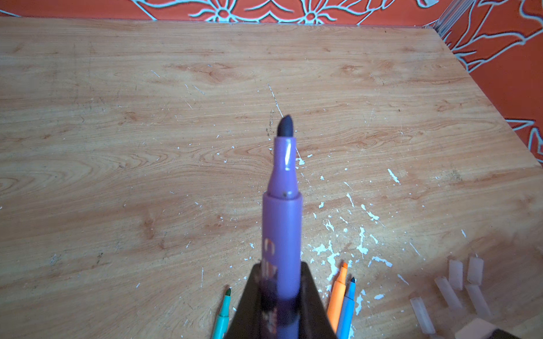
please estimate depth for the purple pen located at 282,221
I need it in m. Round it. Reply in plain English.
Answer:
In camera coordinates, the purple pen located at 282,221 has a depth of 0.07 m.
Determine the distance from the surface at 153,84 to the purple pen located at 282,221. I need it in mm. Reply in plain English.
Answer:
The straight-line distance between the surface at 153,84 and the purple pen located at 282,221 is 407 mm.
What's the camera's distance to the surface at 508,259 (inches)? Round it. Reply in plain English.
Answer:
The distance between the lens and the surface at 508,259 is 13 in.
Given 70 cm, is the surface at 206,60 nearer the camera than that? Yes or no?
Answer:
Yes.
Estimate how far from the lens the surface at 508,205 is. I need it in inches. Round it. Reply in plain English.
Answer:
The surface at 508,205 has a depth from the camera of 14 in.
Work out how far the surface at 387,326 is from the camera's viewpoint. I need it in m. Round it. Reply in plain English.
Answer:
The range from the camera to the surface at 387,326 is 0.26 m.
